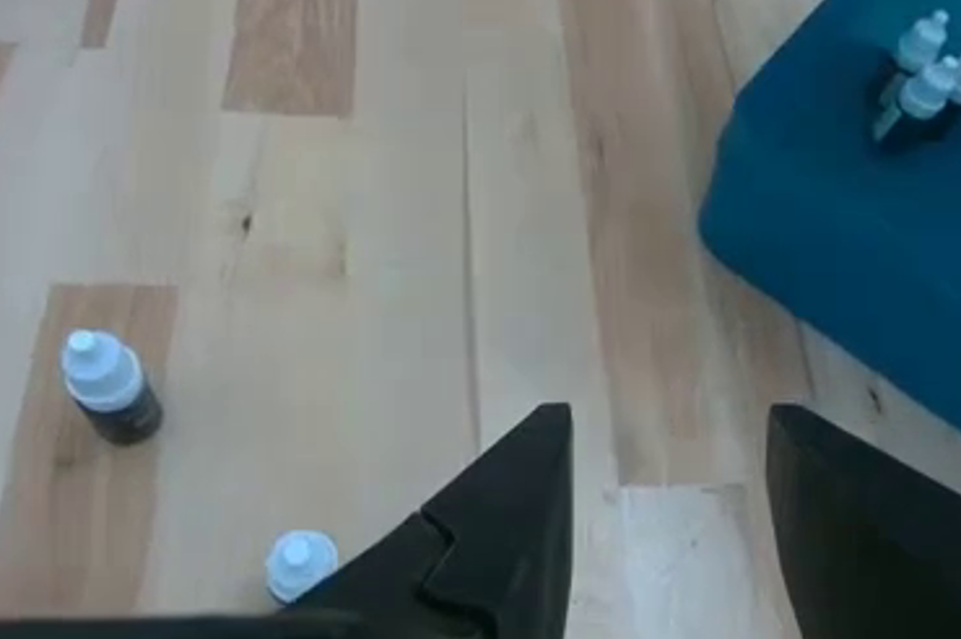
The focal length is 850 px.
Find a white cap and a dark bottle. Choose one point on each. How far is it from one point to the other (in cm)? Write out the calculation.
White cap: at (302, 562), depth ≈ 19.7 cm
Dark bottle: at (105, 377), depth ≈ 21.6 cm
Gap across the image ≈ 7.0 cm
Depth gap = 21.6 - 19.7 = 1.9 cm
Total distance = sqrt(gap across the image^2 + depth gap^2) = sqrt(7.0^2 + 1.9^2) = 7.3 cm
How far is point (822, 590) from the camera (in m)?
0.087
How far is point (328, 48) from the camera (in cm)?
33.7
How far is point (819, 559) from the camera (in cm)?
8.7
